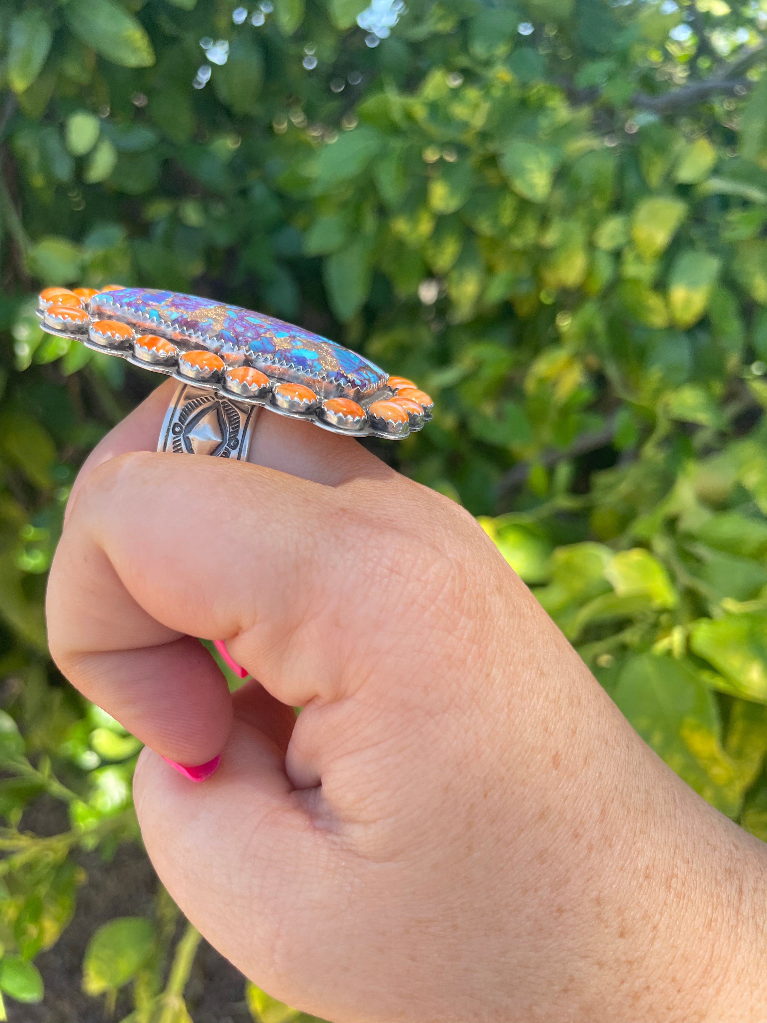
Query: I'd like the distance from the camera to the purple turquoise stone @ x=243, y=339.
A: 0.16m B: 0.11m C: 0.26m
Result: A: 0.16m
Query: How long would a straight line from the purple turquoise stone @ x=243, y=339 to the point at x=578, y=805 be?
A: 0.15m B: 0.25m C: 0.44m D: 0.09m
Result: D: 0.09m
Query: In this picture, how far from the camera is the silver ring @ x=207, y=425?
A: 0.16m B: 0.11m C: 0.05m D: 0.07m
Result: A: 0.16m
Query: What depth would a depth sensor at the camera report for the point at x=231, y=357?
A: 0.66m B: 0.16m C: 0.08m D: 0.33m
Result: B: 0.16m
Query: Report the depth value at the point at x=398, y=714.
A: 0.21m B: 0.14m
Result: B: 0.14m
Query: What's the z-distance of the point at x=376, y=819 from the camera?
A: 0.08m B: 0.14m
Result: B: 0.14m
Query: distance from camera to the point at x=578, y=805?
A: 0.28m B: 0.15m
Result: B: 0.15m
Query: How far from the silver ring @ x=207, y=425 is the point at x=231, y=357? A rough figure will do.
Result: 0.01m.
